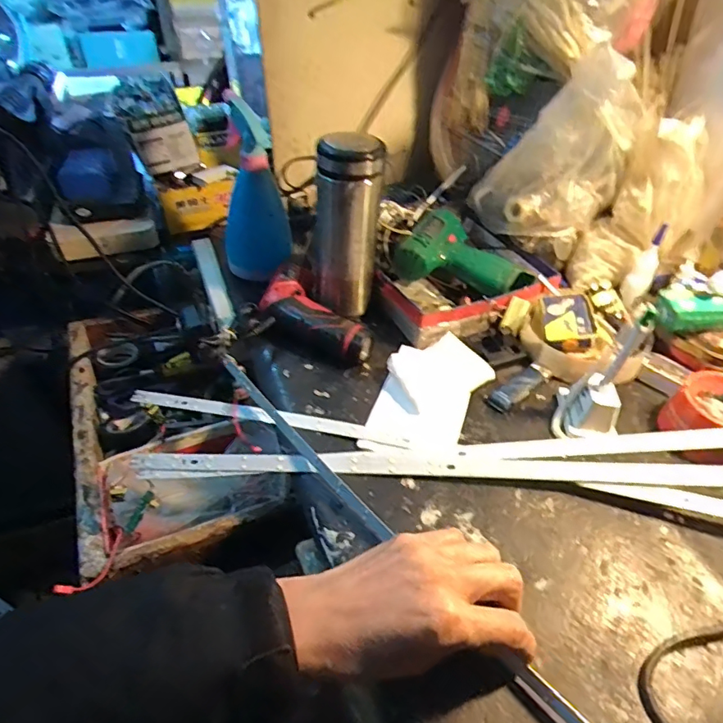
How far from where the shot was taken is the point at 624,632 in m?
0.360

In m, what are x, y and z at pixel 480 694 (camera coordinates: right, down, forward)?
(0.077, 0.216, 0.332)

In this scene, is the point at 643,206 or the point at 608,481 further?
the point at 643,206

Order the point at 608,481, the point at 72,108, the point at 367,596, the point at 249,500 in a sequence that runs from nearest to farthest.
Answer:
the point at 367,596 < the point at 608,481 < the point at 249,500 < the point at 72,108

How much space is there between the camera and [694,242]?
0.618m

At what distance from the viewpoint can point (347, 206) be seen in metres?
0.529

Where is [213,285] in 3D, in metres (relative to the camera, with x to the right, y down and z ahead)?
(-0.193, -0.099, 0.670)

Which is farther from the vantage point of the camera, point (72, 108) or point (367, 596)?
point (72, 108)

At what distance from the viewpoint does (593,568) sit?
39.2cm

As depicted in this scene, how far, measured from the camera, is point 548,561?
0.395 meters

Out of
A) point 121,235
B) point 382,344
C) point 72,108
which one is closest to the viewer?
point 382,344

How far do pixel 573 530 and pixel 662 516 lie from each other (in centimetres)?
8.6

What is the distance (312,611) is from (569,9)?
0.650 m

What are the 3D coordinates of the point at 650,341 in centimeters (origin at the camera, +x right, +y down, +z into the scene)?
(30.1, -2.1, 53.5)

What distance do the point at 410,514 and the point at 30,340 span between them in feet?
2.188

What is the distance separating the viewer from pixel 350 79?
2.303ft

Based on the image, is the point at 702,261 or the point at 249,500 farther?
the point at 702,261

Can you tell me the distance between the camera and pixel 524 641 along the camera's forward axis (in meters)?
0.306

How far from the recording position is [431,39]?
726 mm

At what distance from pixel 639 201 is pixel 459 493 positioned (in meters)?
0.391

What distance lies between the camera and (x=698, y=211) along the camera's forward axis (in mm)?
593

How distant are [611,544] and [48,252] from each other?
0.743 metres

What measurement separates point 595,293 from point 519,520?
0.302 m
